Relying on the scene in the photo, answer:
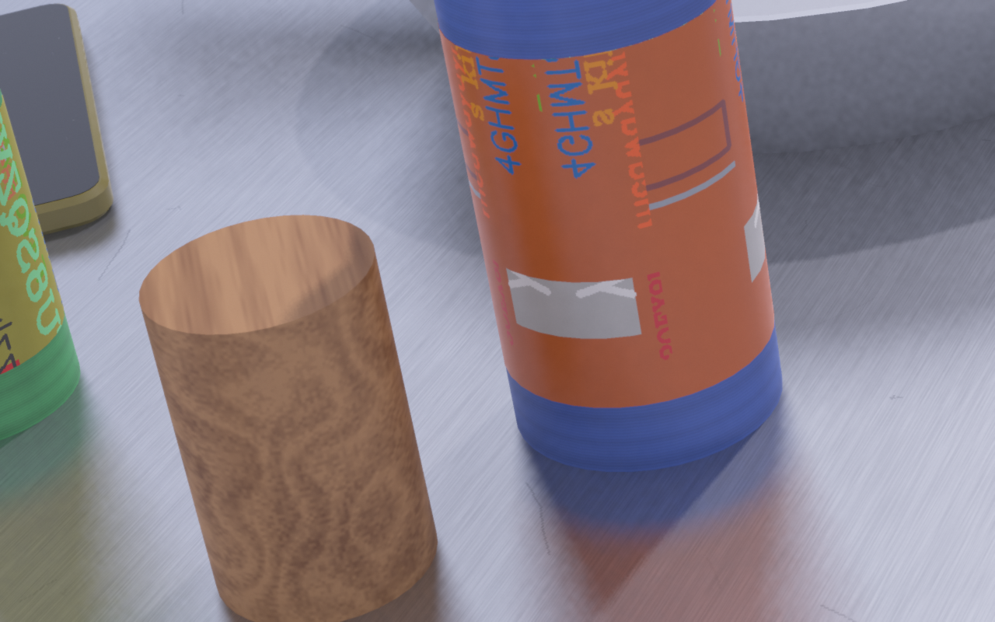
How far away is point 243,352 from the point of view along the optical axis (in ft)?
1.499

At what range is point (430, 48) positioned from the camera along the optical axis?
28.04 inches

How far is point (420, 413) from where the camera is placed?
0.546m

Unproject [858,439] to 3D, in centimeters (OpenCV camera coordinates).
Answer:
(7.0, 2.5, 50.9)

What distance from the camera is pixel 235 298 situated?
466 mm

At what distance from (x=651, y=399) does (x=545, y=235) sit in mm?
40

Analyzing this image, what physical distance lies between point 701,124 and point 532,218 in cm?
3.6

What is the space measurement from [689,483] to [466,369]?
2.82 inches

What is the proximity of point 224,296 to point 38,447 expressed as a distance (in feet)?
0.360

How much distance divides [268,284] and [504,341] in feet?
0.218

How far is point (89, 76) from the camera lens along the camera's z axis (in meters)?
0.730

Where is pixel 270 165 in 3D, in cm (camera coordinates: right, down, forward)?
(-5.7, -3.7, 66.4)

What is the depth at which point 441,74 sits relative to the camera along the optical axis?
2.283ft

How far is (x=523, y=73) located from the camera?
47.4cm

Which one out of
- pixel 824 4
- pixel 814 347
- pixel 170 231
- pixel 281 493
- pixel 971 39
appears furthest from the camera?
pixel 824 4

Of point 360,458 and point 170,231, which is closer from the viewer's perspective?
point 360,458

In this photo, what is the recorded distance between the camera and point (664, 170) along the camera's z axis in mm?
483

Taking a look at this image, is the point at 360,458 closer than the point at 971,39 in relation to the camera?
Yes

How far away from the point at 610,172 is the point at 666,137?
0.012 metres

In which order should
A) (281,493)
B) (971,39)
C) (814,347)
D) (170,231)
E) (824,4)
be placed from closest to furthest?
(281,493) → (814,347) → (971,39) → (170,231) → (824,4)

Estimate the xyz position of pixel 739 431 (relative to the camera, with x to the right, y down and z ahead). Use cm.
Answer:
(4.8, 2.4, 51.5)

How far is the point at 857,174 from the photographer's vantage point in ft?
1.987
